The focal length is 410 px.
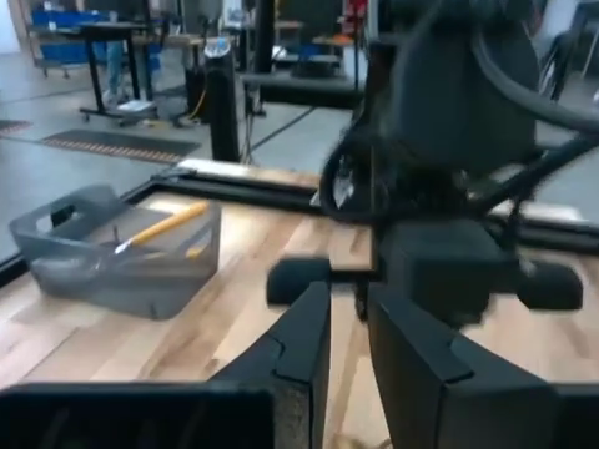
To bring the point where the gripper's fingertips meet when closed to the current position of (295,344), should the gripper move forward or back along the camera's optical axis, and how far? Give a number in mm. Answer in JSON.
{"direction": "back", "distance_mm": 39}

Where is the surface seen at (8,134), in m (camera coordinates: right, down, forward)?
(-2.767, -0.859, 3.908)

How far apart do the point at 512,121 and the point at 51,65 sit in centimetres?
631.2

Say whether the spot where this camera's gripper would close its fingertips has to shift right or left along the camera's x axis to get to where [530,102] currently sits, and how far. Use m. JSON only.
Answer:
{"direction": "right", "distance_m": 0.076}

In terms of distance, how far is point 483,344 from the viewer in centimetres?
40.2

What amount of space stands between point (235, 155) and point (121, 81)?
11.307ft

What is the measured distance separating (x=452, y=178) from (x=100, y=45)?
530.6 centimetres

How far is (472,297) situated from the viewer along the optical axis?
0.186 metres

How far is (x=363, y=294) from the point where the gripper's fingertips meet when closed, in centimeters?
14.2

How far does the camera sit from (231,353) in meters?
0.383

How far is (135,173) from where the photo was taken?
3.125 meters

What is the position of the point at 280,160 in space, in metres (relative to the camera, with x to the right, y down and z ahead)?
(-0.159, -0.537, 3.402)

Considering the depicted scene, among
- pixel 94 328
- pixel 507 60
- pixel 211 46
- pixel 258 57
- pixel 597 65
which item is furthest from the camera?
pixel 597 65

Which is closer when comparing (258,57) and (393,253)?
(393,253)

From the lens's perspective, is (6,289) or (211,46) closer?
(6,289)

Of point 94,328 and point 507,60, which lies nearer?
point 507,60

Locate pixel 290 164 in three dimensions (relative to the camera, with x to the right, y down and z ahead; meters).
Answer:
(-0.075, -0.498, 3.350)

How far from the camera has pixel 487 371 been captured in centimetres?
6.0

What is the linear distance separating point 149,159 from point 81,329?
3.246 meters

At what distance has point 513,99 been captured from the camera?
155 millimetres

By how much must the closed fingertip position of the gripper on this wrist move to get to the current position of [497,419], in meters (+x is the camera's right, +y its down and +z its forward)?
(0.009, 0.003, -0.063)

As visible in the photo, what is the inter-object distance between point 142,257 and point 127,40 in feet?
14.608

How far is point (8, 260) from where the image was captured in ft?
1.577

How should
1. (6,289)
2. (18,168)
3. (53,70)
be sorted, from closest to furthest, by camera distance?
(6,289) < (18,168) < (53,70)

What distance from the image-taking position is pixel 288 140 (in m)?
3.890

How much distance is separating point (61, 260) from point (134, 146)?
359.6cm

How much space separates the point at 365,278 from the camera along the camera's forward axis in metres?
0.246
